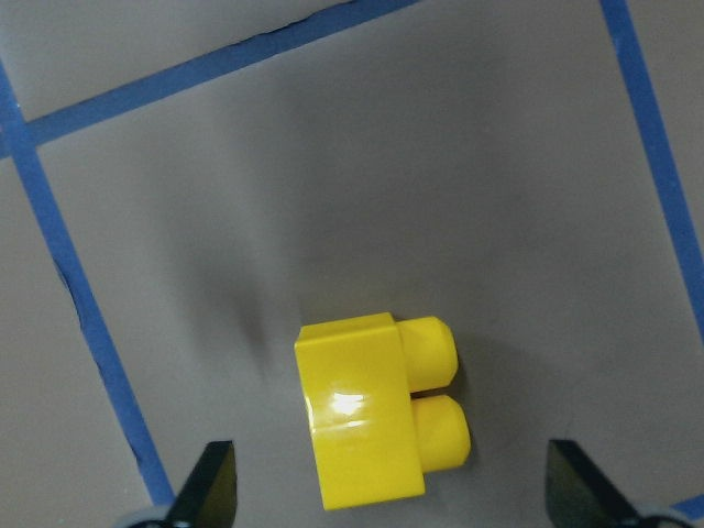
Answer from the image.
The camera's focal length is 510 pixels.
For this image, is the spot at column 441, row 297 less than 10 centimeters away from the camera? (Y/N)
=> N
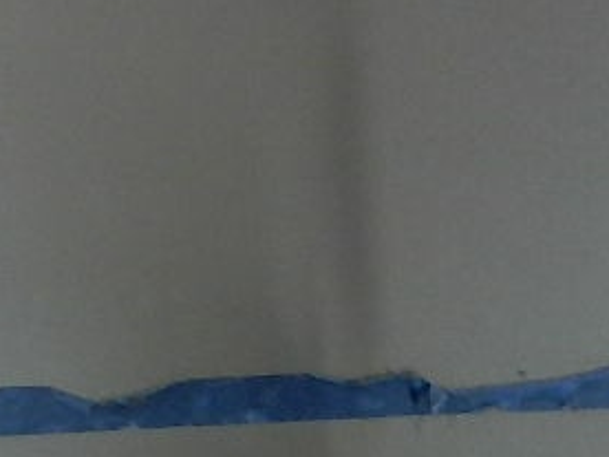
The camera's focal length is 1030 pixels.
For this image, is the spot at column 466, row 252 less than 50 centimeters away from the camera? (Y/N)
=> Y
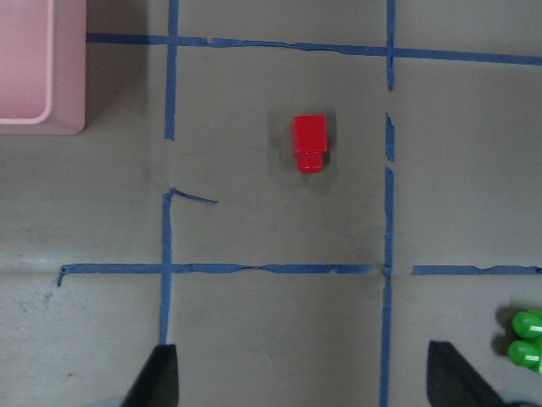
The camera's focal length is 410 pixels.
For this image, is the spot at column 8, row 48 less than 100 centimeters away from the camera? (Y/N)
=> Y
